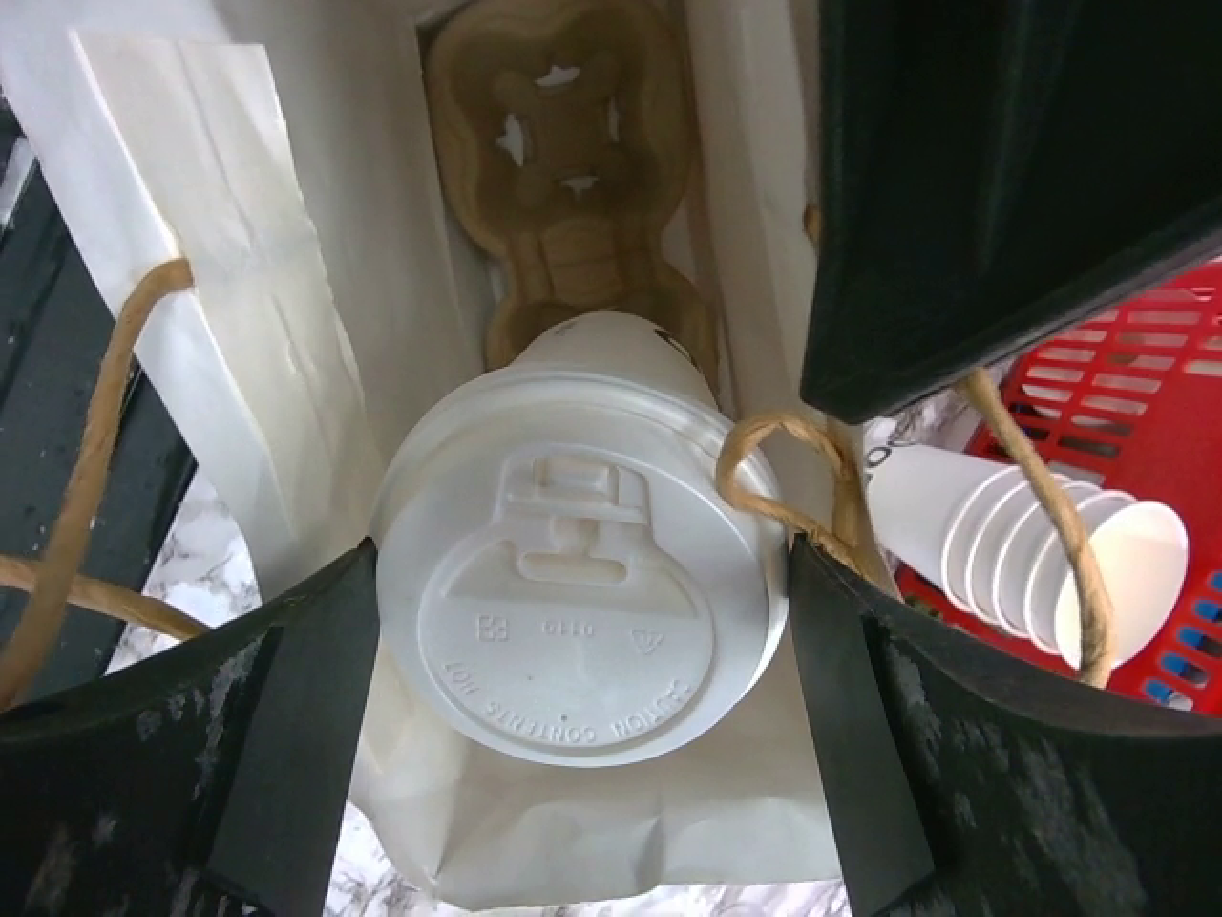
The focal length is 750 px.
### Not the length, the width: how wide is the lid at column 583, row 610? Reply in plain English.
Somewhere near 7.6 centimetres.

